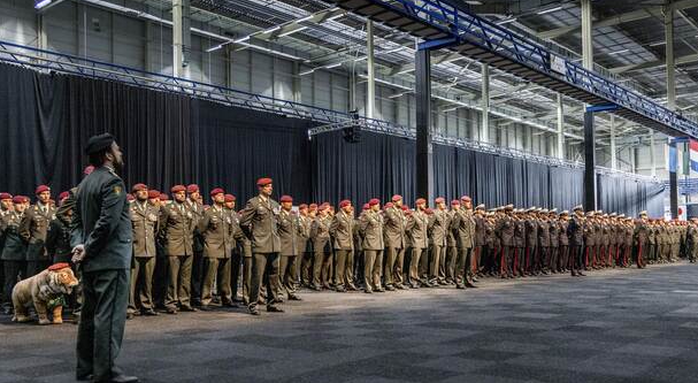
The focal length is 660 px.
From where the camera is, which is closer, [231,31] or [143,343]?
[143,343]

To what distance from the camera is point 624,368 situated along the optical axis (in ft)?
13.9

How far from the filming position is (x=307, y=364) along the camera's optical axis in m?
4.56

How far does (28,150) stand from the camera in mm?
12382

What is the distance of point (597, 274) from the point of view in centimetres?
1578

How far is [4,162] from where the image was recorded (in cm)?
1208

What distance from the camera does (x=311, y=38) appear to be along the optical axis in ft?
82.7

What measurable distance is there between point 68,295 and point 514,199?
22.3 metres

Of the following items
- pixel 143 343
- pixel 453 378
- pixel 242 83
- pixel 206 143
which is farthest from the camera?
pixel 242 83

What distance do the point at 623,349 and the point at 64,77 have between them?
11.5 meters

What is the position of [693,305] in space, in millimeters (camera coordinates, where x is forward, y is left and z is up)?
(7967, -4291, -1417)

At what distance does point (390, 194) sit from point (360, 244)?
31.0 ft

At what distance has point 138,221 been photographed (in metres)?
7.64

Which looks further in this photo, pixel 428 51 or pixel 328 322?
pixel 428 51

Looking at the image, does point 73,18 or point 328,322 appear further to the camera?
point 73,18

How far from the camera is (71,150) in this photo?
1299cm

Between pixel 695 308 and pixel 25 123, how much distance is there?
37.3 ft

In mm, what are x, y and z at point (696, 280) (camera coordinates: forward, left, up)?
(12652, -6866, -1752)

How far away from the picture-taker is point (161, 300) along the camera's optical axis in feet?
28.2

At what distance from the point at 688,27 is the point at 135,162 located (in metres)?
23.0

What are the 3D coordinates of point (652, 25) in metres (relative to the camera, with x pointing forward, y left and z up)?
(26.03, -12.41, 6.77)

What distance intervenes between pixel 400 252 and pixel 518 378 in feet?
24.8

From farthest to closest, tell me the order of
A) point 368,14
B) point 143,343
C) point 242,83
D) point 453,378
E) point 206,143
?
point 242,83
point 206,143
point 368,14
point 143,343
point 453,378
